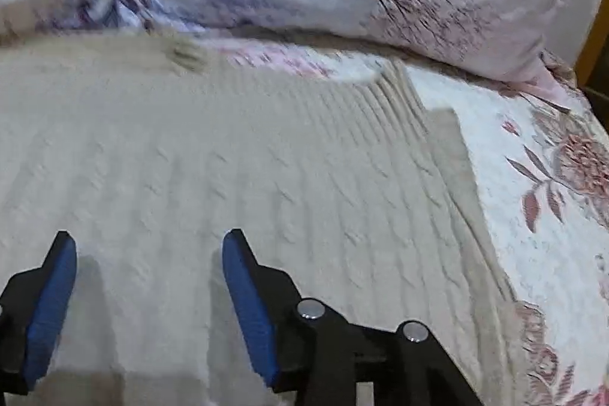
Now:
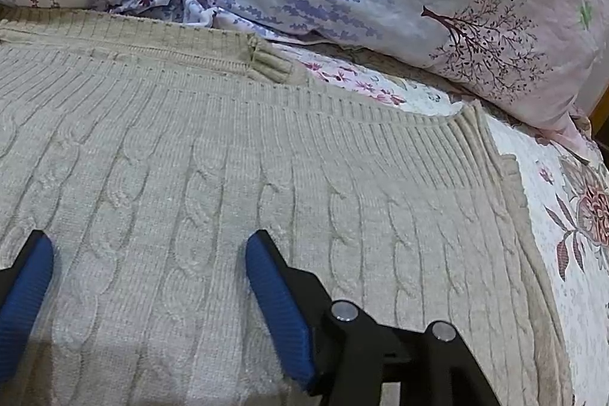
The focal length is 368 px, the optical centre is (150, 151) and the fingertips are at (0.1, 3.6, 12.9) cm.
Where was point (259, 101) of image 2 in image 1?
[187, 91]
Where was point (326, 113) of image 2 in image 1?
[249, 92]
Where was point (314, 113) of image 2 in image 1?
[238, 94]
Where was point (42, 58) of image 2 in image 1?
[7, 78]
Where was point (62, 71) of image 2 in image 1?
[25, 87]
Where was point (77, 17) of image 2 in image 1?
[29, 39]
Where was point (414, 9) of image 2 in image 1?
out of view
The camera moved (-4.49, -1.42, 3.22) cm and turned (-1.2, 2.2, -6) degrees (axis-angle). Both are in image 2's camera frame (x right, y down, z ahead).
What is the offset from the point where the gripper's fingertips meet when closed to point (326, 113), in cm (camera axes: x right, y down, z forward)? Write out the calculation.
Same point in image 1: (249, 92)
Lens distortion: too large to triangulate
Depth ~ 17.1 cm
Right of the camera ~ 8.9 cm
Down from the camera ~ -1.9 cm
From the fingertips = (right, down, depth) - fingertips = (8.9, -1.9, 17.1) - (0.1, 3.6, 12.9) = (8.8, -5.5, 4.2) cm
Would the fingertips close on that exact spot? no
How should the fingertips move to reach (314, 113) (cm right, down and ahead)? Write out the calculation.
Same point in image 1: (238, 94)
Lens distortion: too large to triangulate
Depth ~ 17.0 cm
Right of the camera ~ 8.2 cm
Down from the camera ~ -1.9 cm
From the fingertips = (right, down, depth) - fingertips = (8.2, -1.9, 17.0) - (0.1, 3.6, 12.9) = (8.1, -5.5, 4.1) cm
Would the fingertips close on that exact spot? no
